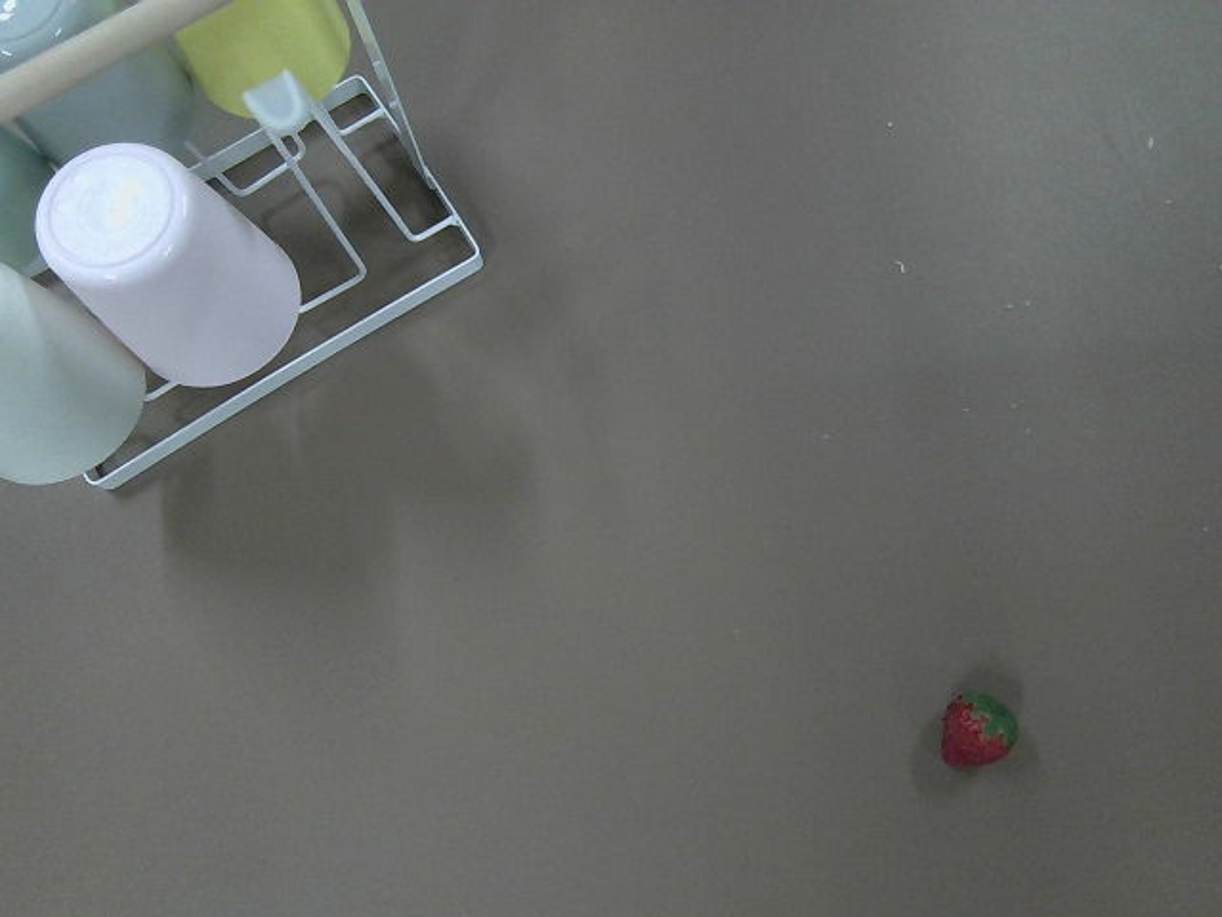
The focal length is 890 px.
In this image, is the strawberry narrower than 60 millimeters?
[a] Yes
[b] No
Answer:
a
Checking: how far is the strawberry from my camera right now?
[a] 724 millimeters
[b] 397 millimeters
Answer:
b
